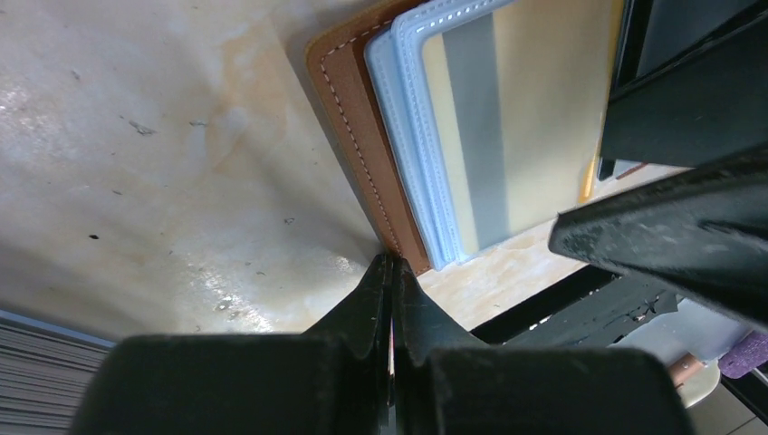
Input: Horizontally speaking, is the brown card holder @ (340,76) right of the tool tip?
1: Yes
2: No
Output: 2: No
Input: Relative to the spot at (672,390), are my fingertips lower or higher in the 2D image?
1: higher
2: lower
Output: 1: higher
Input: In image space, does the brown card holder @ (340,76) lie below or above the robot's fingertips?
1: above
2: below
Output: 1: above
